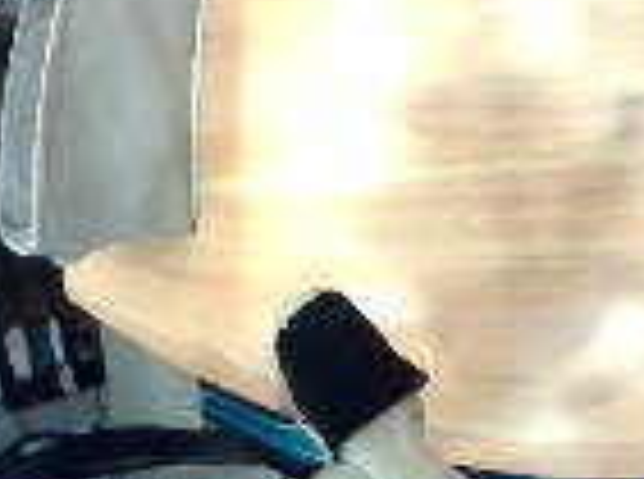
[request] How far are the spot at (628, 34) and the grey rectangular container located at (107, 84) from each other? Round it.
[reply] 39 centimeters.
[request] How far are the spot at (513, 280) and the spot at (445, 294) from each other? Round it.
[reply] 4 centimeters.
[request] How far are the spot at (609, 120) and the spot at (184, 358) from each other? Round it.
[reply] 45 centimeters.
